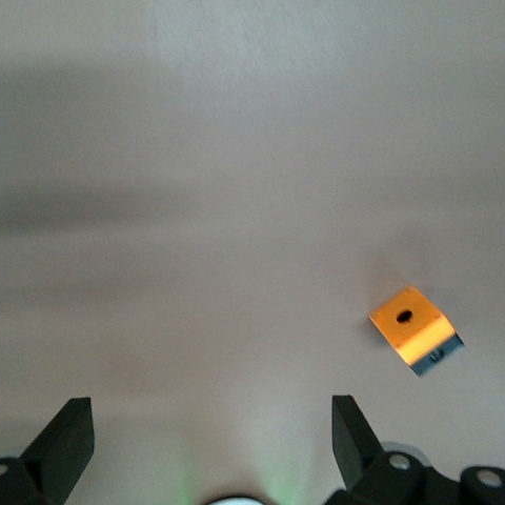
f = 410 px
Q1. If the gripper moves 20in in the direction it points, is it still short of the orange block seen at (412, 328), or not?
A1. No.

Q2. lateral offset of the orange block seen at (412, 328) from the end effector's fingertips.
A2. Maybe 9.0in right.

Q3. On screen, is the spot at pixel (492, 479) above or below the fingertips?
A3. In the frame, the spot at pixel (492, 479) is below the fingertips.

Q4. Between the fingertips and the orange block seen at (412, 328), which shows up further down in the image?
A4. In the image, the fingertips appear further down.

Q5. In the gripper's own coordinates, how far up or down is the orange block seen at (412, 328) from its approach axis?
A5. Move the gripper 2.8in down.

